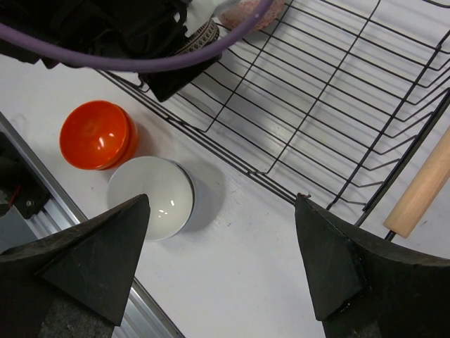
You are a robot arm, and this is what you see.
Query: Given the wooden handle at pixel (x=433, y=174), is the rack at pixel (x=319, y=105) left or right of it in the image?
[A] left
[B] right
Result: A
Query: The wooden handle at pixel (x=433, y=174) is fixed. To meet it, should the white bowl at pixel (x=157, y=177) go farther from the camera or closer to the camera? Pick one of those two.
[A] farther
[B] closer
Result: B
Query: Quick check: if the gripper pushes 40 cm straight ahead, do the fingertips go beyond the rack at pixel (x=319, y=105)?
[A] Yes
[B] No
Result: A
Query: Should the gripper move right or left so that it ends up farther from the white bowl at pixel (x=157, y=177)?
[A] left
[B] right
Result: B
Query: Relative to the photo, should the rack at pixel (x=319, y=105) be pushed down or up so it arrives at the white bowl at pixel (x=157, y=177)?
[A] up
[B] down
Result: B
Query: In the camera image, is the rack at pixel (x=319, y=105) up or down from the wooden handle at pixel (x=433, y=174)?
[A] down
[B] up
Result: B
